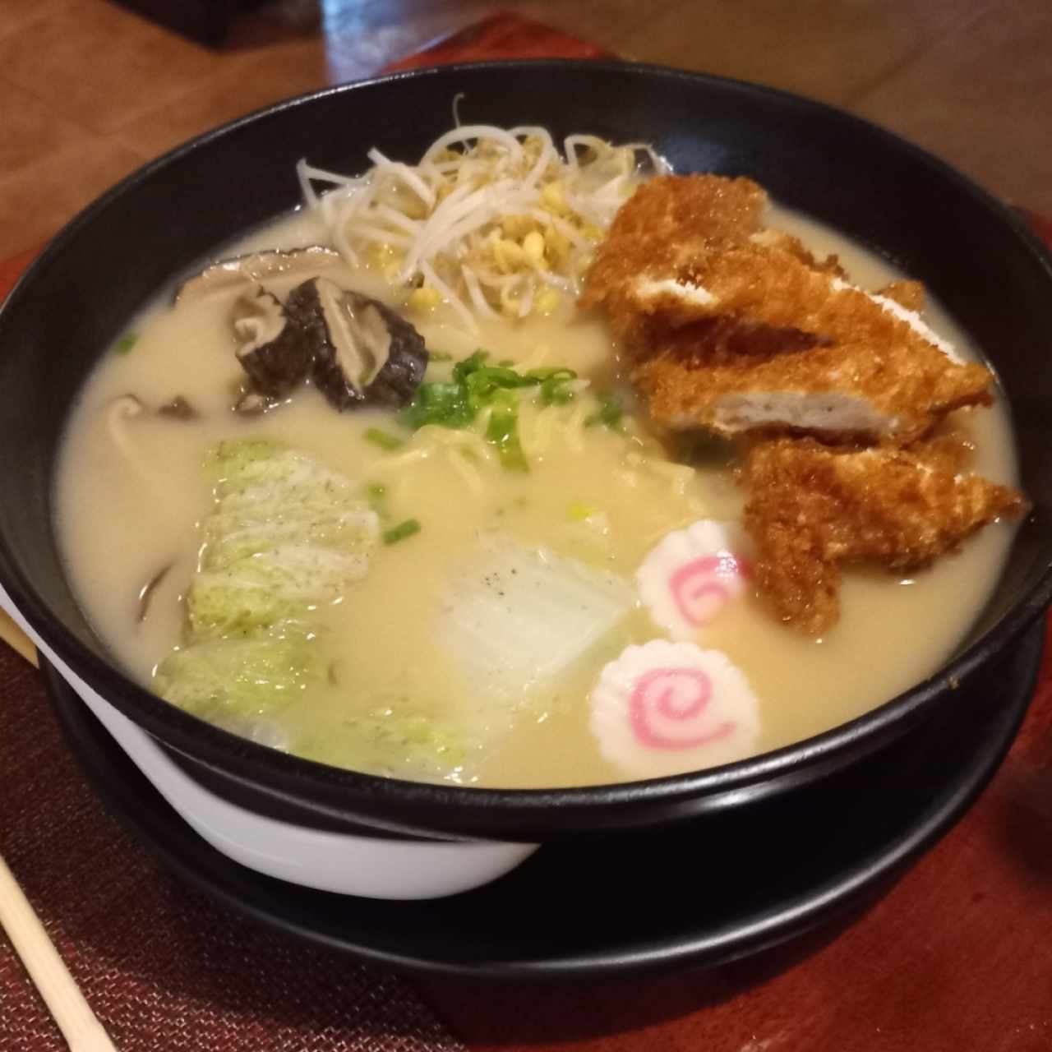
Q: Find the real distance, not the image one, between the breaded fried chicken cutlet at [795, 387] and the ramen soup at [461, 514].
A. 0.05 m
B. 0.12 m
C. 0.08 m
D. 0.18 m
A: C
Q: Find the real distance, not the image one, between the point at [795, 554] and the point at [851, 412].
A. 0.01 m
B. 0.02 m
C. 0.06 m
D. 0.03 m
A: D
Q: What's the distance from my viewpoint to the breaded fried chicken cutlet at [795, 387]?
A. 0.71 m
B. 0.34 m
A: B
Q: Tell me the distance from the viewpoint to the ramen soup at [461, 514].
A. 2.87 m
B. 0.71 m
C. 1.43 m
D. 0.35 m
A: D
